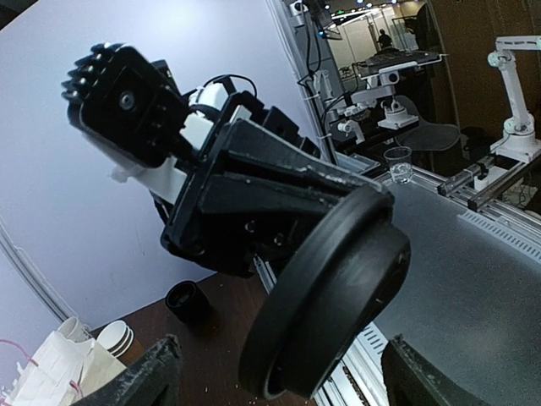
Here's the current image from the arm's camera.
Between pixel (379, 63) and pixel (389, 66), the lens is nearest to pixel (389, 66).
The actual distance between pixel (282, 93) and pixel (379, 63) is close to 0.268 m.
The distance from the camera to pixel (439, 238) is 0.566 m.
Measured point to point, pixel (366, 68) and pixel (450, 53) are 2.403 m apart.
Of pixel (282, 93) and pixel (450, 53), the one nearer the lens is pixel (282, 93).
Between pixel (126, 139) and pixel (366, 68), the one more in the foreground is pixel (126, 139).
Measured in 3D, the distance from pixel (126, 139) to pixel (439, 238) is 0.634 m.
